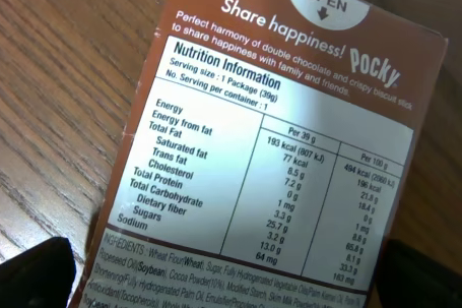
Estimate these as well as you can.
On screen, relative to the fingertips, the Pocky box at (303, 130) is higher.
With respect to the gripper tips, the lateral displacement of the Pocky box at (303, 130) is 2.2 centimeters right.
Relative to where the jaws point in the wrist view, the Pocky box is 3.6 centimeters up.
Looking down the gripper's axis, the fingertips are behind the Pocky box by 0.8 centimeters.
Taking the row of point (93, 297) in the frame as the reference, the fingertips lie above it.
